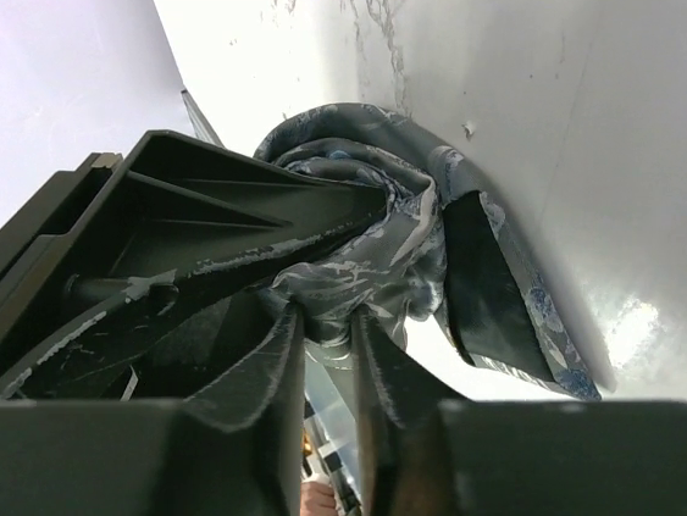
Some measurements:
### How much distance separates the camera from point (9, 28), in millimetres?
roughly 540mm

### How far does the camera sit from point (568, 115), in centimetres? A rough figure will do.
roughly 9cm

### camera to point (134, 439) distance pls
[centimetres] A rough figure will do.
roughly 3cm

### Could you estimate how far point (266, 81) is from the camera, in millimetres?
roughly 264mm

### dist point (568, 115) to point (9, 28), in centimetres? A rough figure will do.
roughly 67cm

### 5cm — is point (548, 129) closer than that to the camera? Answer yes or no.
no

